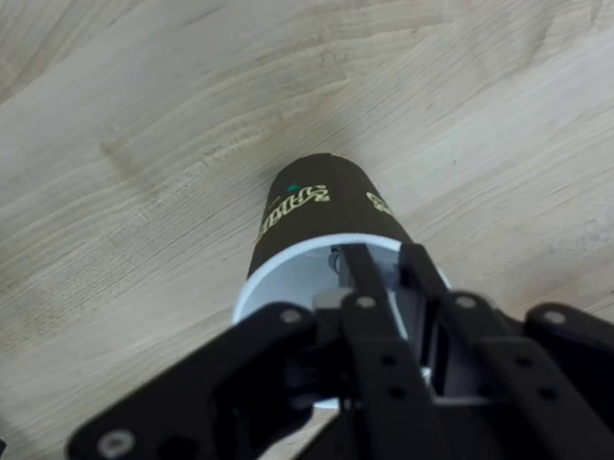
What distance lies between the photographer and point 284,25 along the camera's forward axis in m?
0.26

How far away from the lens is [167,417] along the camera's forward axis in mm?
88

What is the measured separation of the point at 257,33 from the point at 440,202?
138mm

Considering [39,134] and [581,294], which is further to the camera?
[581,294]

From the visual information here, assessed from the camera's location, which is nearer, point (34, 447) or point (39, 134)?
point (39, 134)

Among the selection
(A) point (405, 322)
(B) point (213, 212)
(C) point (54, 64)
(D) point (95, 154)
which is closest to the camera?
(A) point (405, 322)

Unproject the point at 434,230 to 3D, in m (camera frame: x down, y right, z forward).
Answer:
(0.000, 0.075, 0.319)

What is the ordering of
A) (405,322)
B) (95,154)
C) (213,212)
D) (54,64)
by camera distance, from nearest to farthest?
(405,322)
(54,64)
(95,154)
(213,212)

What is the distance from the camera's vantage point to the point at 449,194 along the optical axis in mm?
307

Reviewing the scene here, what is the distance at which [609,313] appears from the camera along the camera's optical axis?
36.0cm

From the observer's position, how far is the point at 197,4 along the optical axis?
0.25 m

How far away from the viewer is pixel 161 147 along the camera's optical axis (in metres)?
0.28

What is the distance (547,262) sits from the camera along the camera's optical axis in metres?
0.34

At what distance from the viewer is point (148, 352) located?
35.8cm

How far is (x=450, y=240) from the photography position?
1.061ft

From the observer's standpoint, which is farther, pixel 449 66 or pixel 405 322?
pixel 449 66

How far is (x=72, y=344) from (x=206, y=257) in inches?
4.56

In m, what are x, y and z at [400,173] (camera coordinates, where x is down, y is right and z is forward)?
(-0.031, 0.052, 0.299)

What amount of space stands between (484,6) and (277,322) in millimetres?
208

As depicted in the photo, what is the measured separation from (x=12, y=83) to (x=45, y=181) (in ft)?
0.18

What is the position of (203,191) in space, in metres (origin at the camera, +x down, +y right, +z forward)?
(-0.022, -0.058, 0.298)

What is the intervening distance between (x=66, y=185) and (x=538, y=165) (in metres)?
0.26

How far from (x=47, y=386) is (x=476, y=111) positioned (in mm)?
331
